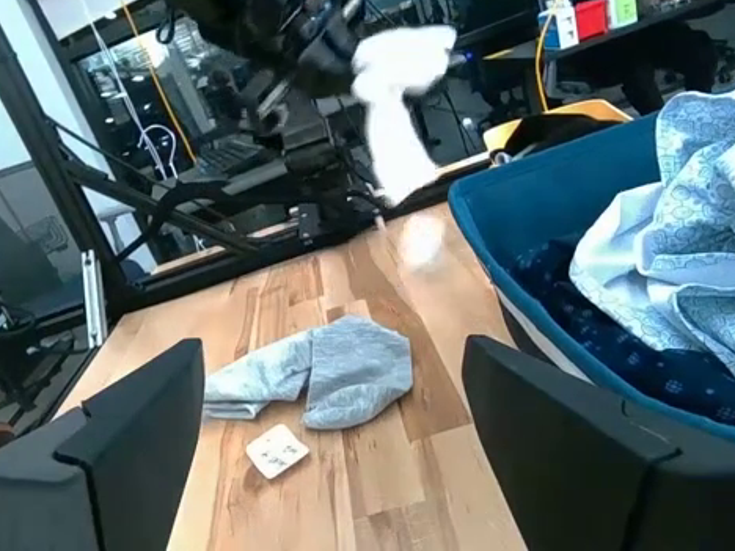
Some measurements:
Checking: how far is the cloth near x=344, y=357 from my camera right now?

42.1 centimeters

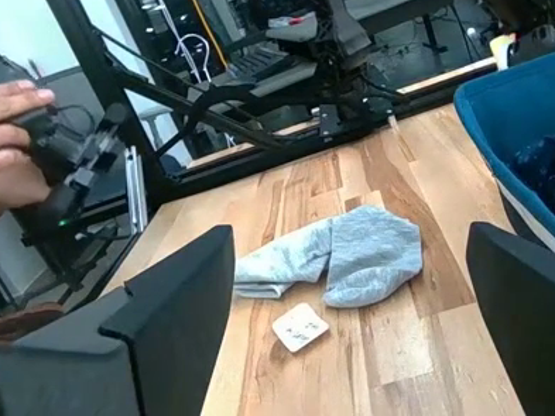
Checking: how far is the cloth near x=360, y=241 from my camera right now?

42.2 centimeters

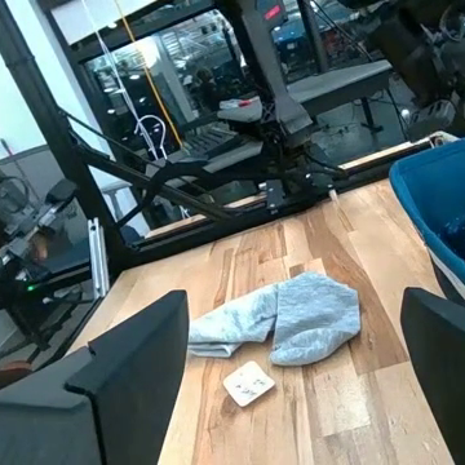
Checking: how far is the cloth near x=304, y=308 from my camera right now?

41.8 centimeters

